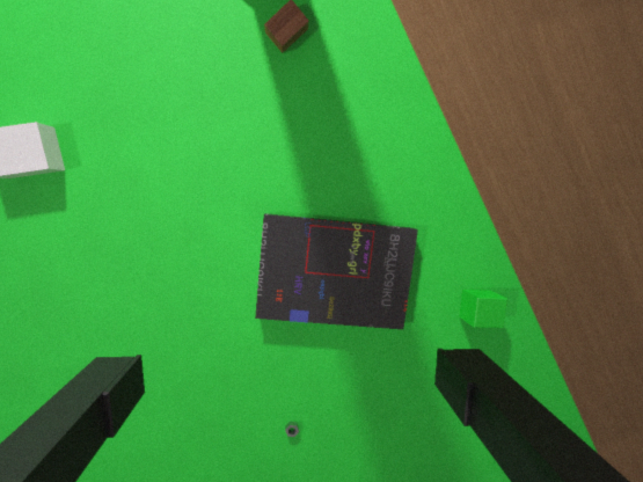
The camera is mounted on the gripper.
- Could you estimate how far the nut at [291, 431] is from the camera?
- It's 17.8 inches away.
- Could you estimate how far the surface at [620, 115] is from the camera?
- It's 50.5 inches away.
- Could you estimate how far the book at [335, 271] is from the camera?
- It's 16.1 inches away.
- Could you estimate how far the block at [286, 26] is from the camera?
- It's 14.4 inches away.
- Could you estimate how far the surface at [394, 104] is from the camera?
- It's 16.1 inches away.
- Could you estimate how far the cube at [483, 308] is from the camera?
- It's 16.4 inches away.
